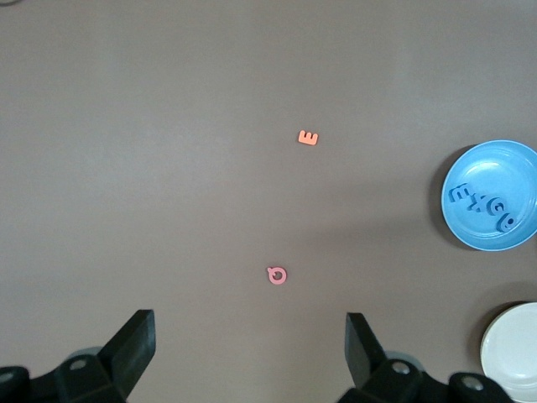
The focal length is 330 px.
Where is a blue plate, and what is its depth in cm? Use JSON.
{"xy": [491, 195], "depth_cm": 59.1}
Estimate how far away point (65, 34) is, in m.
0.57
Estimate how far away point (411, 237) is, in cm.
60.7
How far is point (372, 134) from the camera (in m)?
0.59
